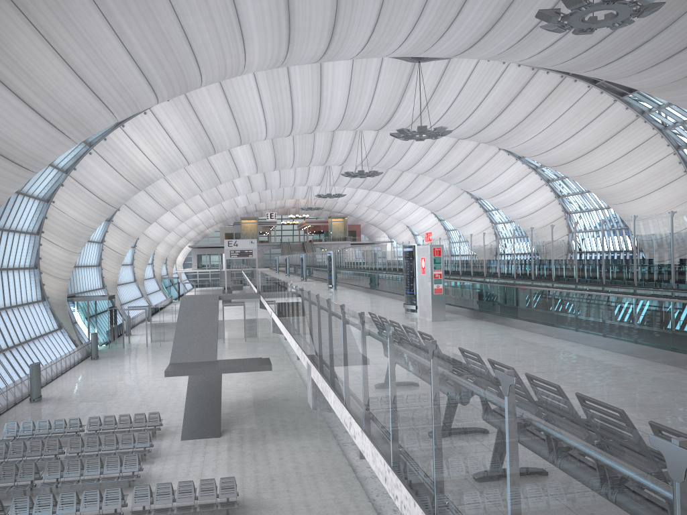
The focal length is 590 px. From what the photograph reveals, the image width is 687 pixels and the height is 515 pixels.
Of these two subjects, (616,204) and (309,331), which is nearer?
(309,331)

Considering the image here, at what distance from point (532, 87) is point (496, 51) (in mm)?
12236

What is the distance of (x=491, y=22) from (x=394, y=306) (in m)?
15.6

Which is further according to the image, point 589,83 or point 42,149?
point 589,83

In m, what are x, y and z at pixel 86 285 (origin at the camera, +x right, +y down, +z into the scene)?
(-22.74, 2.53, 52.72)

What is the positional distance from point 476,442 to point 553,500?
2.26 feet

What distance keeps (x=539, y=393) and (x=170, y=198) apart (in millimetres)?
60437

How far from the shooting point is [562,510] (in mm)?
2068

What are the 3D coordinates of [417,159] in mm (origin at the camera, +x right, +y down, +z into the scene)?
(7870, -10434, 63162)

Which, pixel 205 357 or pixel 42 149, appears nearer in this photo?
pixel 205 357

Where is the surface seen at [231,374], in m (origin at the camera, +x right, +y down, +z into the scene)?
(-6.44, 6.75, 34.32)

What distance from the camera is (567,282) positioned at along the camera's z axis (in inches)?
505

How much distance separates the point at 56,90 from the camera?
2218 centimetres

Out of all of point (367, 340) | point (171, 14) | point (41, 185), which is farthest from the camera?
point (41, 185)

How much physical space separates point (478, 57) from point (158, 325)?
3079 centimetres

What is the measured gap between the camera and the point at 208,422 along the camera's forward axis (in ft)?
75.4

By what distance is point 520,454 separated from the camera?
93.1 inches

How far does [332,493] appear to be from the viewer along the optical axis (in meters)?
16.6

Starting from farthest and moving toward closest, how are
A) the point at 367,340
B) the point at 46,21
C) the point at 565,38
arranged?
the point at 565,38, the point at 46,21, the point at 367,340

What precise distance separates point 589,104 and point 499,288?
34603 mm

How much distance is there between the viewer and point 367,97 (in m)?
41.8

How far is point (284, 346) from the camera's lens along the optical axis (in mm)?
45557

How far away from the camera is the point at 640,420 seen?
17.8 ft
